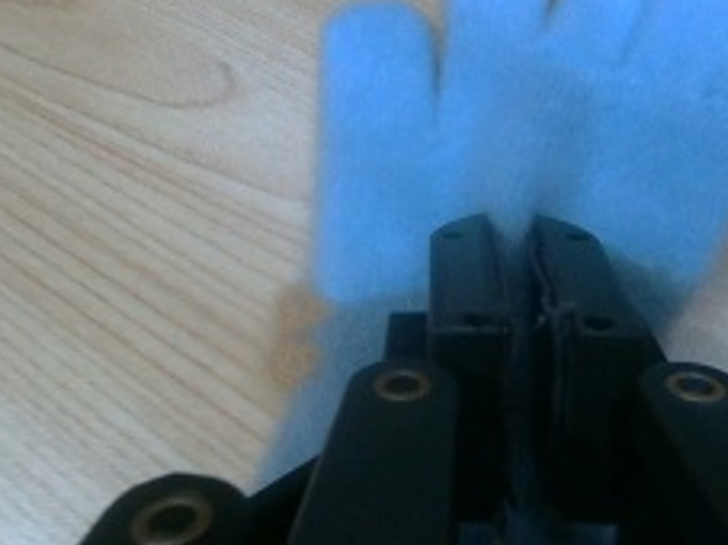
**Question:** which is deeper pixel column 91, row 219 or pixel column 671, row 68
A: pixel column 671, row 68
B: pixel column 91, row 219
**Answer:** B: pixel column 91, row 219

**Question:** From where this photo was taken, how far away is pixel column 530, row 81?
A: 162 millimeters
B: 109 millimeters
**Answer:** B: 109 millimeters

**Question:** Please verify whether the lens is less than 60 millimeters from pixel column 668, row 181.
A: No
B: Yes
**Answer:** A: No

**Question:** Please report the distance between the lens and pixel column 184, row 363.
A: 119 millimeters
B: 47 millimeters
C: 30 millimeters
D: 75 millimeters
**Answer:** A: 119 millimeters

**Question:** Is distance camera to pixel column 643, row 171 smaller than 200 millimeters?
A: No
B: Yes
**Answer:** B: Yes

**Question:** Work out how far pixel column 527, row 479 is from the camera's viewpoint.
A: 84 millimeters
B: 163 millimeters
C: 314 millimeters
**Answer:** A: 84 millimeters

